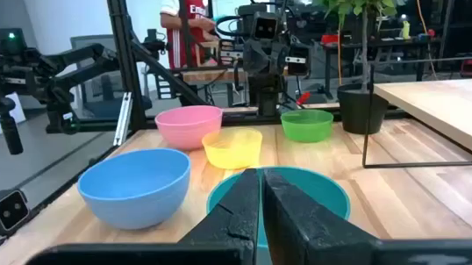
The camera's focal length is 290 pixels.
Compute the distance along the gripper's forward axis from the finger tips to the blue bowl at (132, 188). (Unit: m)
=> 0.297 m along the approach axis.
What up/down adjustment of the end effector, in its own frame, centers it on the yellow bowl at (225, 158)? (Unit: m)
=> In the gripper frame, the vertical correction needed to align with the yellow bowl at (225, 158) is 0.163 m down.
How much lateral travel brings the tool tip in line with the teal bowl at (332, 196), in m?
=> 0.092 m to the right, more or less.
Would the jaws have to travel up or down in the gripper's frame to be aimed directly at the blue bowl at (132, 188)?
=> In the end effector's frame, pointing straight at the blue bowl at (132, 188) requires the gripper to move down.
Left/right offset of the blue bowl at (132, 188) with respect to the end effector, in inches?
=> Roughly 7.0 in to the left for the blue bowl at (132, 188).
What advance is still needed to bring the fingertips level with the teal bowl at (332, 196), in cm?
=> Roughly 17.6 cm.
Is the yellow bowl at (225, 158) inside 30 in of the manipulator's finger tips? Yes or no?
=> yes
